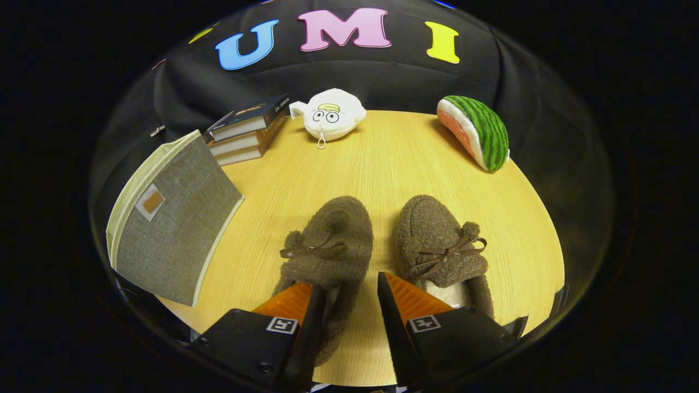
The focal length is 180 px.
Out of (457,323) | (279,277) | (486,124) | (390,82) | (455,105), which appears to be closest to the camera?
(457,323)

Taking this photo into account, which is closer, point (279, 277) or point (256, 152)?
point (279, 277)

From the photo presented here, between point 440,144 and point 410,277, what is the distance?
15.47 inches

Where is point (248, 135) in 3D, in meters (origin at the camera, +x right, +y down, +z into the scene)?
(-0.250, -0.184, 0.340)

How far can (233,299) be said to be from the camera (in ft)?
0.559

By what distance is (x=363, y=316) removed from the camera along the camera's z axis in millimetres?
163

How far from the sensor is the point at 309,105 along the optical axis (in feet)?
1.258

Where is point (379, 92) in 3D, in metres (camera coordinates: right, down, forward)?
(0.104, -0.520, 0.593)

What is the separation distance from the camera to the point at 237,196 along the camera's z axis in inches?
11.26

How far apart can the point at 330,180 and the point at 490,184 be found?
327 millimetres

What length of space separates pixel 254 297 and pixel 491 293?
0.312m

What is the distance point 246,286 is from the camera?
0.188 meters

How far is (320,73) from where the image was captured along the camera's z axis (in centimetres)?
51.1

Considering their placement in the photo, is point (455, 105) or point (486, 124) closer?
point (486, 124)

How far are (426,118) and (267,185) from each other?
22.41 inches

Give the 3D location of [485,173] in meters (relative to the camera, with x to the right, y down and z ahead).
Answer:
(0.290, -0.076, 0.314)

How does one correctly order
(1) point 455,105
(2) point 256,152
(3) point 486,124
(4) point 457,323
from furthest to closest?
(2) point 256,152 → (1) point 455,105 → (3) point 486,124 → (4) point 457,323

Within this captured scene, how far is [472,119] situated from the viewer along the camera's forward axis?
0.276 metres

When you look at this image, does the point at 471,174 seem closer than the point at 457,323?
No

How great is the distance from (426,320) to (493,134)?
1.291 feet

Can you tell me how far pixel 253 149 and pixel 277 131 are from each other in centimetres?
15.1

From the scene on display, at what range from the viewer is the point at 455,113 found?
32.2 cm

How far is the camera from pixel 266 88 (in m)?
0.532
